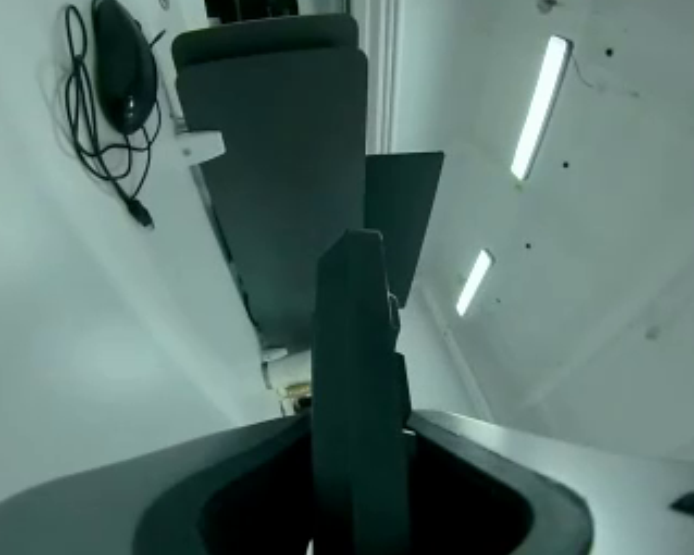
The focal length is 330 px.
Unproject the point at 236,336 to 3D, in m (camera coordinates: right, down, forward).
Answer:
(-0.205, 0.111, 0.591)

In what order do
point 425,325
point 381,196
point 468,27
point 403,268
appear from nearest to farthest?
point 381,196, point 403,268, point 468,27, point 425,325

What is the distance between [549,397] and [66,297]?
14.556 feet

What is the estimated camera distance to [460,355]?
4607 millimetres

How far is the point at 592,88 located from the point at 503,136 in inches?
45.00

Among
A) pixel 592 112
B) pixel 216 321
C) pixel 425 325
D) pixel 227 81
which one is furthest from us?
pixel 425 325

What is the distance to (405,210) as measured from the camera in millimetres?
766

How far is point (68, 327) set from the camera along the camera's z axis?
0.146 meters

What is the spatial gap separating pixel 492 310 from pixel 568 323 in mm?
1266

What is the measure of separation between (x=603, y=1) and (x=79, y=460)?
3441mm

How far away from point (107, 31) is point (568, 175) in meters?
3.489

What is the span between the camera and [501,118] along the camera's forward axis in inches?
123.60

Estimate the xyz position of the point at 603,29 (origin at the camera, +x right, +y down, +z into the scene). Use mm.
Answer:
(2049, -1927, 1779)

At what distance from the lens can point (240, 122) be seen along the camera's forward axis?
399mm

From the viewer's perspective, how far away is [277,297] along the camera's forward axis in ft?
2.292

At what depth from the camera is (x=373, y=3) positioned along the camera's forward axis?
240.9 cm

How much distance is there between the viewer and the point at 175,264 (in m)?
0.342

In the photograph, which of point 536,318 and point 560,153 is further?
point 536,318

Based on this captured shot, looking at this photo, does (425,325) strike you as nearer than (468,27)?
No

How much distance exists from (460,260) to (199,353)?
15.190 feet

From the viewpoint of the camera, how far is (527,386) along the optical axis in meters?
3.827

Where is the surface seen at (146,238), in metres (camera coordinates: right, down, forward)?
(-0.183, -0.034, 0.272)

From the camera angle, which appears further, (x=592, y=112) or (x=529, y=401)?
(x=529, y=401)
